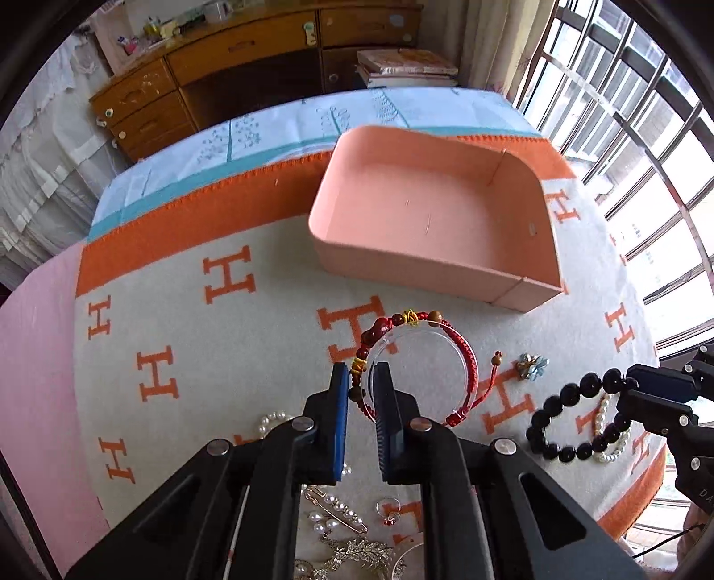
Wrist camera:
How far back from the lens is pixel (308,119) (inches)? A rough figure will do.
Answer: 11 inches.
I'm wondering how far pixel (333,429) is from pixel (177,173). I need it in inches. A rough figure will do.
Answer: 13 inches or so.
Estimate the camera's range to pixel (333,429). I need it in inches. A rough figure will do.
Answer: Approximately 3 inches.
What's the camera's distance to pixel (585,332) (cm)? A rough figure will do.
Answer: Estimated at 18 centimetres.
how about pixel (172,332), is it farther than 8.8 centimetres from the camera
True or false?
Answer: True.
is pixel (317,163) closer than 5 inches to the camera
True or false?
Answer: False.
